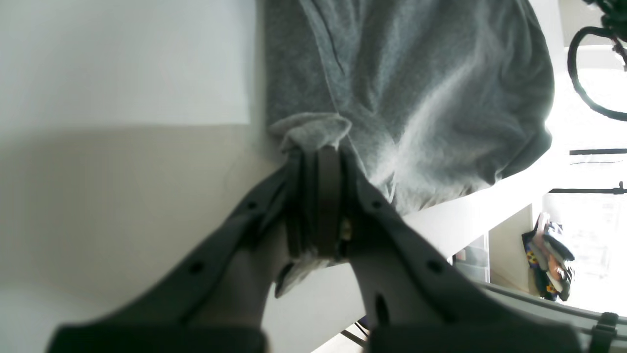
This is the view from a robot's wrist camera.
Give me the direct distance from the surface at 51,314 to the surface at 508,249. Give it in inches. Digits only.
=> 80.6
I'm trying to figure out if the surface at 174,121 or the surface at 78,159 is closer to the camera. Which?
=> surface at 78,159
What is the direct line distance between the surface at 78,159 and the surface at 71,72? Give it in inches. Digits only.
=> 1.6
